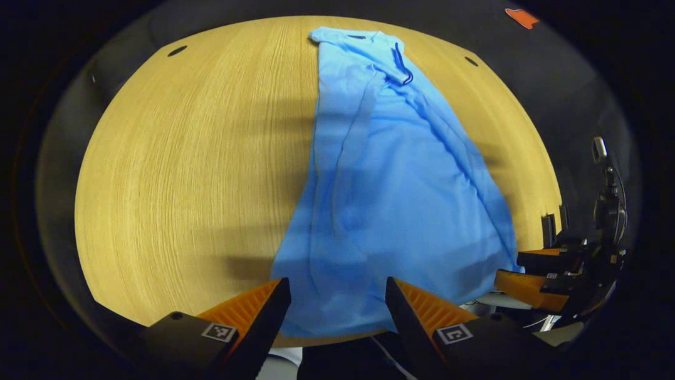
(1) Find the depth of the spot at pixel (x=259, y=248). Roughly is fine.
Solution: The camera is 170mm from the spot at pixel (x=259, y=248).
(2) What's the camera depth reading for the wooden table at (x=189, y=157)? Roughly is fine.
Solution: It's about 185mm away.
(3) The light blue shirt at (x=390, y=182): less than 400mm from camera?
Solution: yes
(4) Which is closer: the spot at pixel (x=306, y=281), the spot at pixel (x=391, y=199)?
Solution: The spot at pixel (x=306, y=281), by the look of it.
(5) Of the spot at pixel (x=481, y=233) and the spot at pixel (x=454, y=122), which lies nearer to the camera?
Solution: The closer one is the spot at pixel (x=481, y=233).
